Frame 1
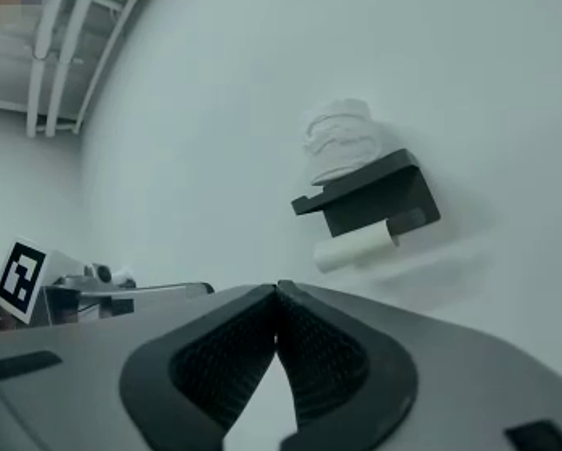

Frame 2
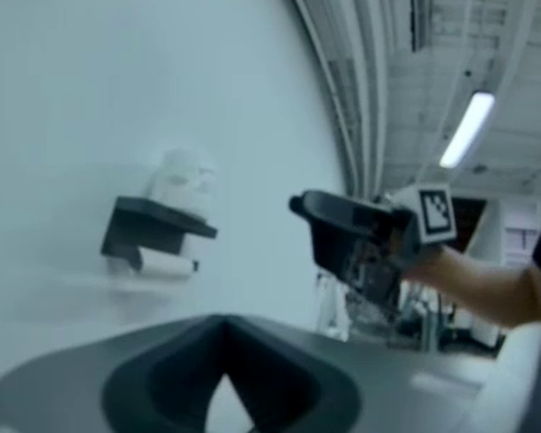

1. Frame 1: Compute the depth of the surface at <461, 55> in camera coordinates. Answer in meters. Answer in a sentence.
The distance between the lens and the surface at <461, 55> is 0.246 m.
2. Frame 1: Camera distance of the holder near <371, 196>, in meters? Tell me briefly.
The holder near <371, 196> is at a depth of 0.364 m.
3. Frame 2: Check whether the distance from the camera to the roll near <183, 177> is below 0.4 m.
Yes
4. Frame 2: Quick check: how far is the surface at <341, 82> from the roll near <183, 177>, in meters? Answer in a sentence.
The distance separating the surface at <341, 82> and the roll near <183, 177> is roughly 1.786 m.
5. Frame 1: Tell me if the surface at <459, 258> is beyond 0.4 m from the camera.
No
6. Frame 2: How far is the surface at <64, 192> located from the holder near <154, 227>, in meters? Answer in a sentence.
Between the surface at <64, 192> and the holder near <154, 227>, the distance is 0.172 m.
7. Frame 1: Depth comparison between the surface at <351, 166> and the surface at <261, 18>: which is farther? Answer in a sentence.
Out of the surface at <351, 166> and the surface at <261, 18>, the one further from the camera is the surface at <261, 18>.
